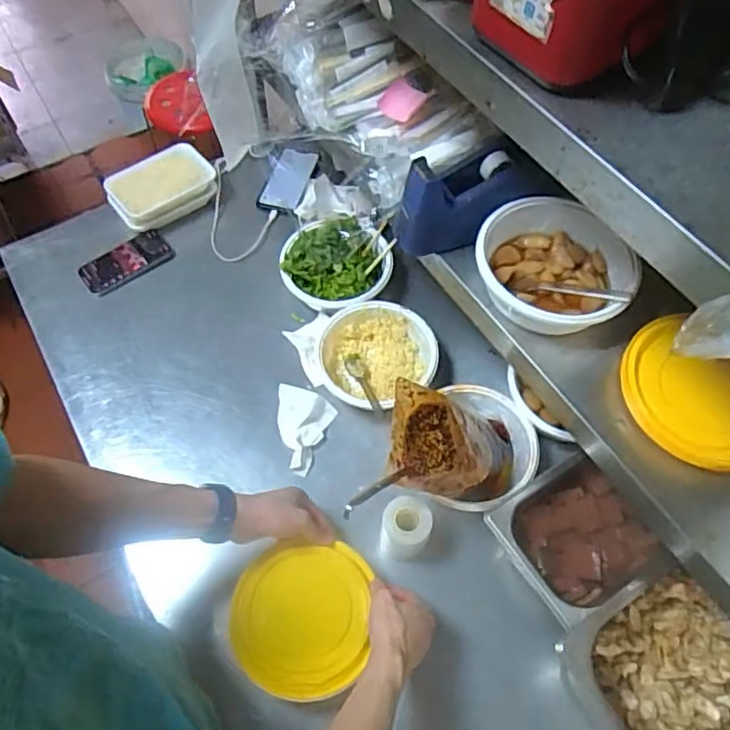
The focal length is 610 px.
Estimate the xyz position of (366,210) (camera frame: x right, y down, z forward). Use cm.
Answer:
(0.2, -25.3, 100.6)

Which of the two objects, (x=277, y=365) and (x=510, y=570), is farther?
(x=277, y=365)

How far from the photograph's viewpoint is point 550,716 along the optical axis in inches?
27.41

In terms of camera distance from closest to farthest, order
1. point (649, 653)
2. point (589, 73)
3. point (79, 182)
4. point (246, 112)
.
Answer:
point (589, 73), point (649, 653), point (246, 112), point (79, 182)

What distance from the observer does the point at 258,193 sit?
112.3 centimetres

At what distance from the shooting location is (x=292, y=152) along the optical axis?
1.159 meters

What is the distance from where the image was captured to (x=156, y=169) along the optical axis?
1.074 m

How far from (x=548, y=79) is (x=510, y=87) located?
3.0 centimetres

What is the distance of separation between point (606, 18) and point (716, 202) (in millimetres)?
152

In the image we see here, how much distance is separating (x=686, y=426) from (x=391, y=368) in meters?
0.421

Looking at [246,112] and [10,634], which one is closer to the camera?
[10,634]

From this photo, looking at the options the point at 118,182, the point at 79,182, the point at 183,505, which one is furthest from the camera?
the point at 79,182

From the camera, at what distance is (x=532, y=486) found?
28.88 inches

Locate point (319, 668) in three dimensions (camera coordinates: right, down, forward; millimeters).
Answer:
(-49, 326, 658)

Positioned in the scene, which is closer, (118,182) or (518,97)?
(518,97)

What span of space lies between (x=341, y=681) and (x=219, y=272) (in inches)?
26.10

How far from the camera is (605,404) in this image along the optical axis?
62.8cm

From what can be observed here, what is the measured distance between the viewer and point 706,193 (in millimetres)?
436

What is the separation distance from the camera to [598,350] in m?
0.666

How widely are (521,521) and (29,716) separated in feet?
1.918

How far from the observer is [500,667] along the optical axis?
0.723 m

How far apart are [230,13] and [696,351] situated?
29.42 inches

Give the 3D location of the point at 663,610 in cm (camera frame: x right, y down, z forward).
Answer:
(34.4, 28.4, 70.6)
